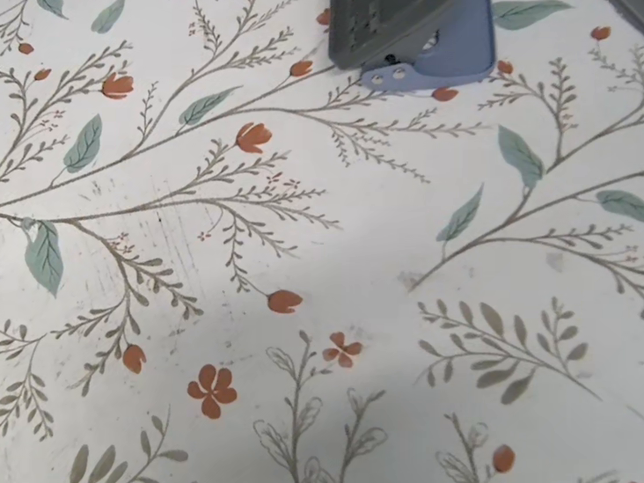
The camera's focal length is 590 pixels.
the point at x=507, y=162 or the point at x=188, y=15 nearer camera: point at x=507, y=162
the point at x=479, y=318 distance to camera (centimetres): 21.2
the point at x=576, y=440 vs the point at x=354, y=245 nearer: point at x=576, y=440
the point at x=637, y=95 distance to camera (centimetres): 26.4
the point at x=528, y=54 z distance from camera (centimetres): 27.7
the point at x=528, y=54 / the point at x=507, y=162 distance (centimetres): 5.7
